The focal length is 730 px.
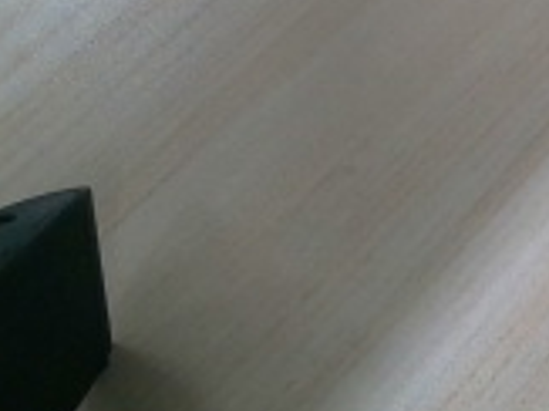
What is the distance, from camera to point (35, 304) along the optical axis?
0.275ft

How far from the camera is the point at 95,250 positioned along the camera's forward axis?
0.100m

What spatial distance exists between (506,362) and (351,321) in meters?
0.026

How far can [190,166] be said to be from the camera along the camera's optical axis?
0.454 feet

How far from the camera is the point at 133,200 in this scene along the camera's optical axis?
0.450ft

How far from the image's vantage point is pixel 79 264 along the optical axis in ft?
0.308

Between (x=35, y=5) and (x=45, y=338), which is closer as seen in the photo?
(x=45, y=338)

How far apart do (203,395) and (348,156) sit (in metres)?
0.049

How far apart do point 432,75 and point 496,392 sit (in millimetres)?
62

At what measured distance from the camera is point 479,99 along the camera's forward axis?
0.448ft

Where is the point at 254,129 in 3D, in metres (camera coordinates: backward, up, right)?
(-0.140, 0.014, -0.003)

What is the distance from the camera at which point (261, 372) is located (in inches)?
4.75

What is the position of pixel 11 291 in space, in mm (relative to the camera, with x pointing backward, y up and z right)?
(-80, -9, -26)

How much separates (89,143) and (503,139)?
7.8 cm

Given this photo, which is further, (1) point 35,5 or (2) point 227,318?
(1) point 35,5

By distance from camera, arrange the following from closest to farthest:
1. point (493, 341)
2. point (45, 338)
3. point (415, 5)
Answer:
point (45, 338) < point (493, 341) < point (415, 5)

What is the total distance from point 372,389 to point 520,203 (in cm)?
4.2

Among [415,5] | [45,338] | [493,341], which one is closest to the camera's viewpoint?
[45,338]

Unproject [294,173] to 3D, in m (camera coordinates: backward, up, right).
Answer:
(-0.135, 0.006, 0.004)

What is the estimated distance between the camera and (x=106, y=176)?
140 mm

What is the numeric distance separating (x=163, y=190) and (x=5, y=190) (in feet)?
0.096

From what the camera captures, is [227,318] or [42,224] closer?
[42,224]

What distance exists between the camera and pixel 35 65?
0.153 meters
